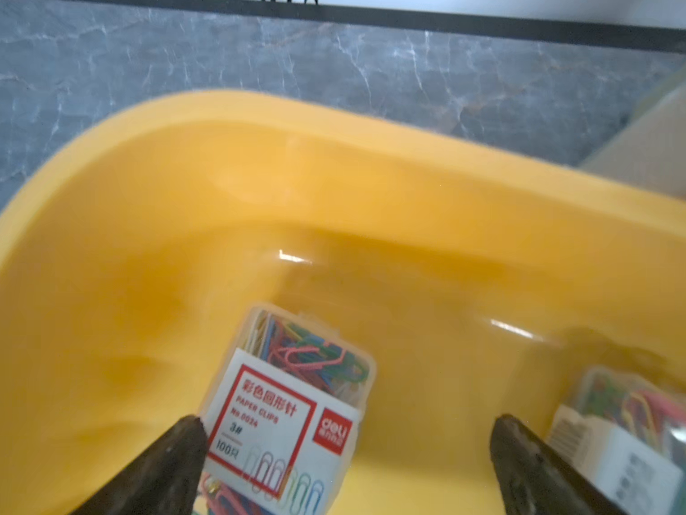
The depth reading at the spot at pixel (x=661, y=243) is 6.3 centimeters.
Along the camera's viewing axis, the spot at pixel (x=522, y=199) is 6.7 centimeters out.
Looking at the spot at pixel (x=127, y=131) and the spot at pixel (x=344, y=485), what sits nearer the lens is the spot at pixel (x=127, y=131).
